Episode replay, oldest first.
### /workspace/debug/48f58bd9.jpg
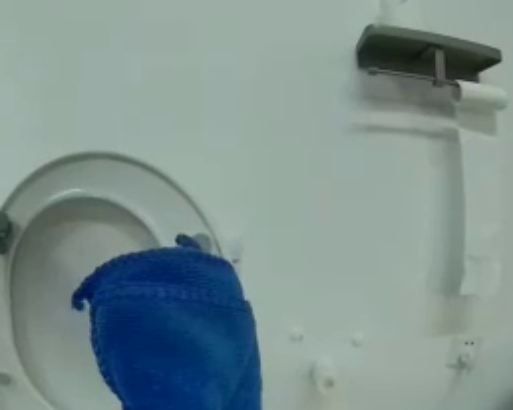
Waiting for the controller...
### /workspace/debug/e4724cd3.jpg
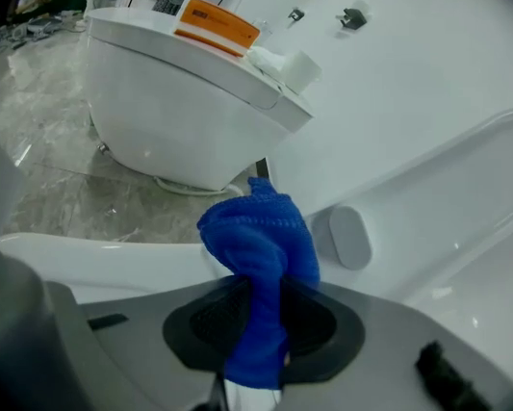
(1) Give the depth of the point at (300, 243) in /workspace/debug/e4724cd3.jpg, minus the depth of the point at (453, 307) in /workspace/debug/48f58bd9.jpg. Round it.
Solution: -53 cm
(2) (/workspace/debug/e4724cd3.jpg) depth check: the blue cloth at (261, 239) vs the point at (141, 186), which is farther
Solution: the point at (141, 186)
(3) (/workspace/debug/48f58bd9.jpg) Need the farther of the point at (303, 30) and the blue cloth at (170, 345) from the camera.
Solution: the point at (303, 30)
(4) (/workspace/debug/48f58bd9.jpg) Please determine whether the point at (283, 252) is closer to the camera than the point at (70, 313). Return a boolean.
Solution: false
